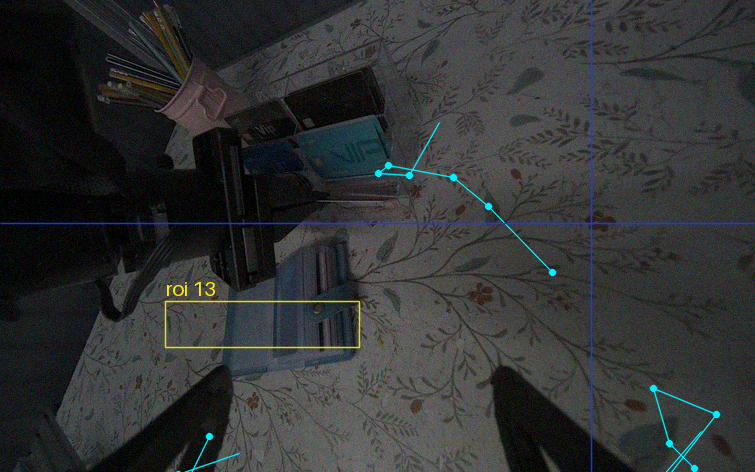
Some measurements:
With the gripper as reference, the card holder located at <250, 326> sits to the left.
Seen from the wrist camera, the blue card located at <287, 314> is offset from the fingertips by 7.1cm left.
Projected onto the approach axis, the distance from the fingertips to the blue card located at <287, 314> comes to 13.3cm.
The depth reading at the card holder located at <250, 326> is 28.8cm.
